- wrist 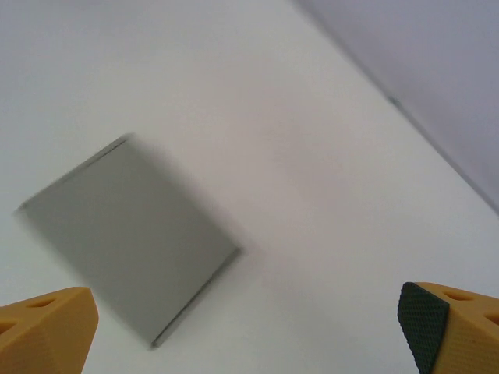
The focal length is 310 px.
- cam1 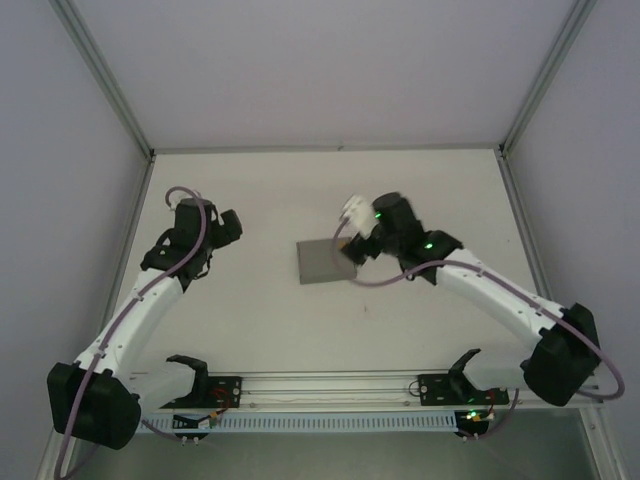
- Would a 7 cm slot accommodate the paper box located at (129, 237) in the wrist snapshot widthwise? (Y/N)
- N
